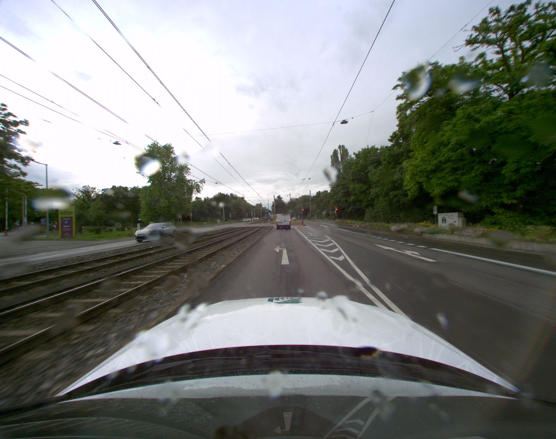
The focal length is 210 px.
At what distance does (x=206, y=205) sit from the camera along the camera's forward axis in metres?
80.0

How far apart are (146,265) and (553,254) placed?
1422 centimetres

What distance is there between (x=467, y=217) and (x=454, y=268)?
17.1 metres

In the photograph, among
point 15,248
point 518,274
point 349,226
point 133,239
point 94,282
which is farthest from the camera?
point 349,226

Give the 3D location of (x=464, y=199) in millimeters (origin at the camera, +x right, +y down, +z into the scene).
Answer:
(16558, -1703, 18810)

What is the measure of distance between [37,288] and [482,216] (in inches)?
1043

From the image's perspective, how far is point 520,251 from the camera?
26.6 feet

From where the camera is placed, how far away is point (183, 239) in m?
18.6

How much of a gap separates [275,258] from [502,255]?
8.61m

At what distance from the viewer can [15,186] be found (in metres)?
14.8

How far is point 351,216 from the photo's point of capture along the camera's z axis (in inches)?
1634

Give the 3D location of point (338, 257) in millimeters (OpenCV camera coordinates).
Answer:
(2202, 1492, 8054)

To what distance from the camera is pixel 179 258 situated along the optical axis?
9.69 m

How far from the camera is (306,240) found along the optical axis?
14682mm

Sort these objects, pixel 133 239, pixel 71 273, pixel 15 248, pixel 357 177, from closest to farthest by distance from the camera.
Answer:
pixel 71 273 < pixel 15 248 < pixel 133 239 < pixel 357 177

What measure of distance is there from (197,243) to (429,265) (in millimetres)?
14613

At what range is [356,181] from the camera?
35.1 meters

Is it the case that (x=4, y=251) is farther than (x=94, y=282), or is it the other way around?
(x=4, y=251)

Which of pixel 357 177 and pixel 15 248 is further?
pixel 357 177

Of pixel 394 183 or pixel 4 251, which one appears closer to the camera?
pixel 4 251

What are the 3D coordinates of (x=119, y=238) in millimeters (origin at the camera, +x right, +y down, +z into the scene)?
(-19025, 2378, 24347)

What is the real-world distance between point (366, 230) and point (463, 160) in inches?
441

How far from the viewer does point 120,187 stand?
70.2m
